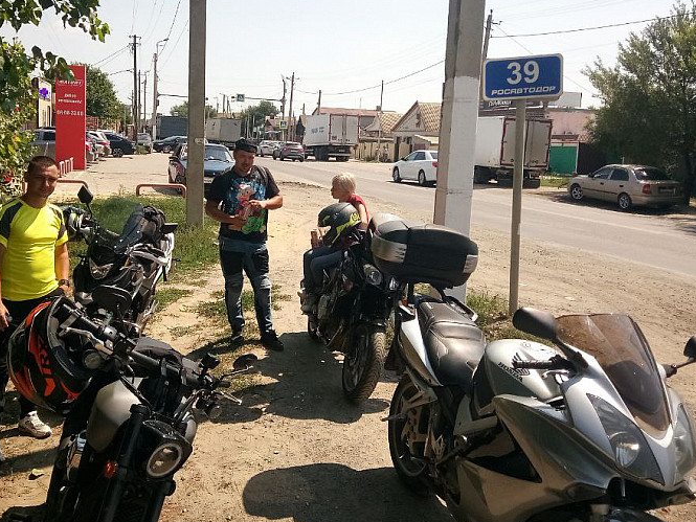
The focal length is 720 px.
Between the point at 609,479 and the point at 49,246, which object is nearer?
the point at 609,479

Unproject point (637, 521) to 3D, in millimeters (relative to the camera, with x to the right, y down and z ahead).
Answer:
(1011, 911, 2605)

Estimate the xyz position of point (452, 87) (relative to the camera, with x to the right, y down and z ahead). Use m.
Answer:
(0.99, -1.66, 6.87)

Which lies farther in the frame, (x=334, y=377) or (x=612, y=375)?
(x=334, y=377)

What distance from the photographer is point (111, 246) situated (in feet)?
18.8

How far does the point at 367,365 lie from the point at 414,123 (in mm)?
67603

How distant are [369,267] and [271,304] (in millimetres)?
3143

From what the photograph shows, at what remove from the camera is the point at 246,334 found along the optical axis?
7130 mm

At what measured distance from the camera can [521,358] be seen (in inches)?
129

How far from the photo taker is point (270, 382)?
5.99 metres

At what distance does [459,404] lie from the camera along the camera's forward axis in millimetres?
3642

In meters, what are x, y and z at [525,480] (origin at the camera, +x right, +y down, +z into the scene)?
(0.71, 0.88, 2.97)

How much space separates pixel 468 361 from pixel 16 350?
2.50 m

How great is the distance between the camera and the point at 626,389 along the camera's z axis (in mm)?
2813

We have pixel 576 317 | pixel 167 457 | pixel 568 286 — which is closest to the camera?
pixel 167 457

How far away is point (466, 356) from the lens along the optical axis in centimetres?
389

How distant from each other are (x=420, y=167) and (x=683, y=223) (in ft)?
44.9

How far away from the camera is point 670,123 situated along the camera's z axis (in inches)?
1057

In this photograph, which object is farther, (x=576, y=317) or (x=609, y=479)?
(x=576, y=317)

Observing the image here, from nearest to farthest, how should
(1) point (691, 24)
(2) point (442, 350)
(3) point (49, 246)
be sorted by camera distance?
1. (2) point (442, 350)
2. (3) point (49, 246)
3. (1) point (691, 24)

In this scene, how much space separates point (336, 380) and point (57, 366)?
294 cm

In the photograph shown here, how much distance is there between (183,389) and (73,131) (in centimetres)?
1677

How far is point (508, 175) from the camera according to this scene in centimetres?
3333
